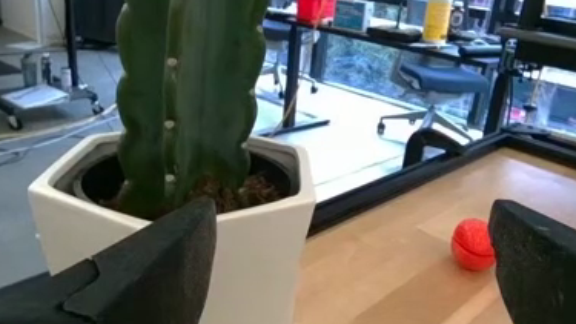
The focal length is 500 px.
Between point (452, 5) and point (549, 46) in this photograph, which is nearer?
point (549, 46)

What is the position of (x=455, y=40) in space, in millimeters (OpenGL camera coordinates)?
(706, 511, -2040)

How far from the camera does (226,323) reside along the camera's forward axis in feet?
0.769

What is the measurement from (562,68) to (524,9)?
0.144 m

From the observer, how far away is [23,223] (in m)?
1.992

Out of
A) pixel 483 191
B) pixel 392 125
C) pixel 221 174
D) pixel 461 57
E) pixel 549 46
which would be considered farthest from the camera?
pixel 392 125

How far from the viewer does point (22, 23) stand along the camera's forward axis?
4.212 meters

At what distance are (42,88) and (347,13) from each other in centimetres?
211.2

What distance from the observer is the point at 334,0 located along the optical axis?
223.2 centimetres

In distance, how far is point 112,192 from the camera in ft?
0.882

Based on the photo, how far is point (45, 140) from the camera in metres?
2.770

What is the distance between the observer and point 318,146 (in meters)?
2.854

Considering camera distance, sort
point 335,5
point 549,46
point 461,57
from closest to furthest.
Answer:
point 549,46
point 461,57
point 335,5

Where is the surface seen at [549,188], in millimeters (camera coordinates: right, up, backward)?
(339, -34, -630)

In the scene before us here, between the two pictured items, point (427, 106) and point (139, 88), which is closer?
point (139, 88)

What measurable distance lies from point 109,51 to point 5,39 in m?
0.821

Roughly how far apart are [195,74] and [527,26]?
0.991 m

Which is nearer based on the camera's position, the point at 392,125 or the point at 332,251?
the point at 332,251

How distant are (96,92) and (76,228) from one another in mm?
3384

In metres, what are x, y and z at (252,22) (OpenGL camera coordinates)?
(-0.016, 0.062, -0.219)

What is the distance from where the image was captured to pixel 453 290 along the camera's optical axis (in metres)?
0.408

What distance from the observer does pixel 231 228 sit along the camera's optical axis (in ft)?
0.697

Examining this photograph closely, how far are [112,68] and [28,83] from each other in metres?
0.826
